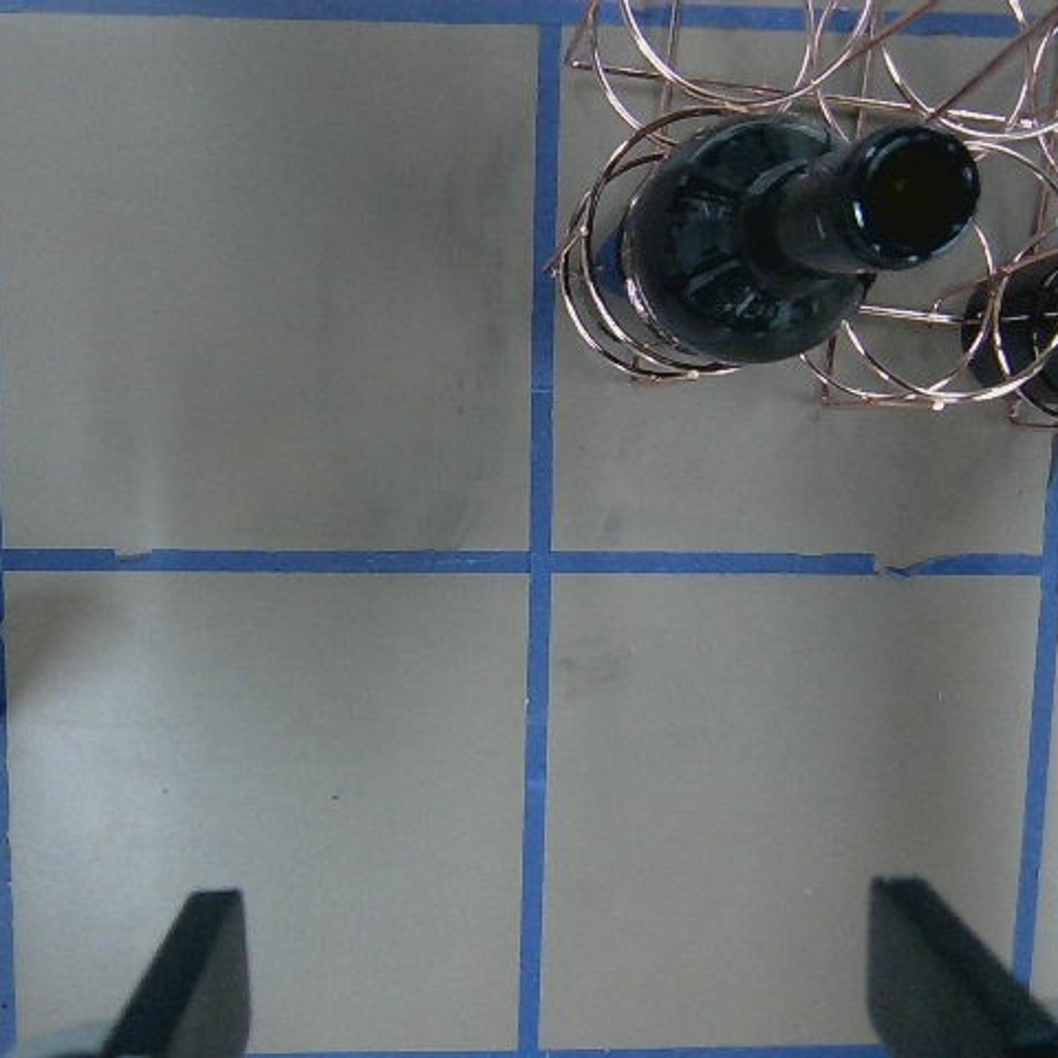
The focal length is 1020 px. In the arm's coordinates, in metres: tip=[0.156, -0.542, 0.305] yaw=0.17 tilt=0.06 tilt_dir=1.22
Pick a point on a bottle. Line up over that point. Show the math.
Bottle: pixel (750, 243)
Where the gripper would land: (483, 630)
Offset right in the picture ≈ 0.065 m
Offset up in the picture ≈ 0.128 m
Picture right, in the arm's axes = (cos(yaw), sin(yaw)) = (cos(0.17), sin(0.17)) = (0.986, 0.169)
Picture up, in the arm's axes = (-sin(yaw), cos(yaw)) = (-0.169, 0.986)
Move = offset right · picture right + offset up · picture up = 0.065 · (0.986, 0.169) + 0.128 · (-0.169, 0.986) = (0.042, 0.137) m
Goal = tip + move = (0.156, -0.542) + (0.042, 0.137) = (0.198, -0.405) m
Length of the move = √(0.042² + 0.137²) = 0.143 m
Lined up before moving (within 0.02 m)? 0.143 ≥ 0.02, so no
